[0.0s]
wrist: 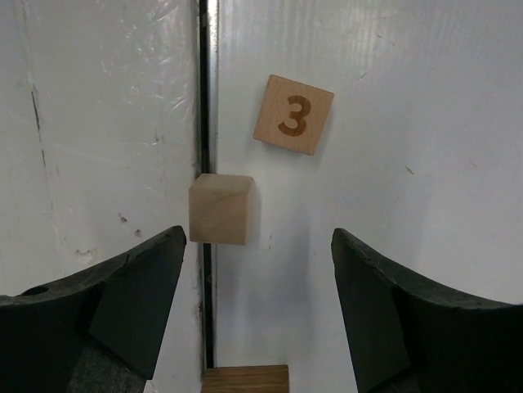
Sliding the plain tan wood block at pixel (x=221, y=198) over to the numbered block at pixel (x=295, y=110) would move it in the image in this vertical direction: up.
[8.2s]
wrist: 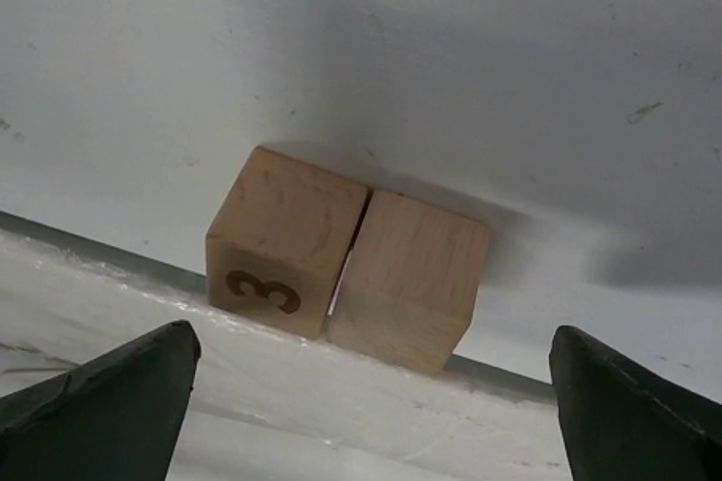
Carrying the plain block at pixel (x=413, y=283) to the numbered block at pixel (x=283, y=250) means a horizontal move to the left in the frame.
